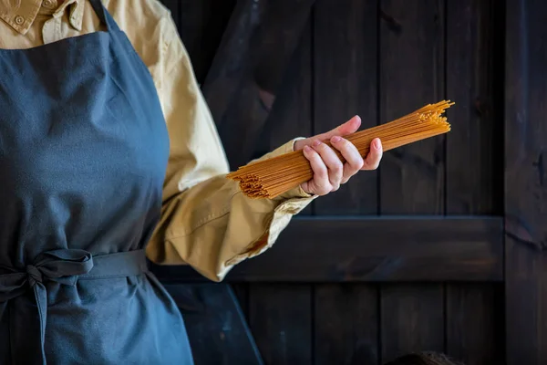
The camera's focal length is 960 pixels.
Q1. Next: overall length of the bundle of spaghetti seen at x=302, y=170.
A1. approximately 250 millimeters

